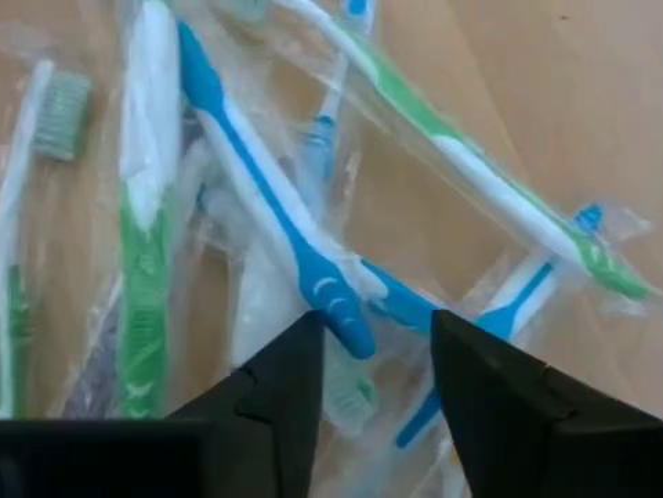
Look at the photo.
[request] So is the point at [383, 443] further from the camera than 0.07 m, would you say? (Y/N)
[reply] Y.
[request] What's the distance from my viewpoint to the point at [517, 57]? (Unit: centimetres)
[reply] Approx. 18.6 cm.
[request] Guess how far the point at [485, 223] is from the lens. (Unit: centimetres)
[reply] Approx. 16.3 cm.
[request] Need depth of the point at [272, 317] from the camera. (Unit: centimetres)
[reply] Approx. 11.5 cm.
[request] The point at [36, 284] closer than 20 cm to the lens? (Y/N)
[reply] Y.
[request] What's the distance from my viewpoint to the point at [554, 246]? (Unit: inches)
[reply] Approx. 5.4 in.
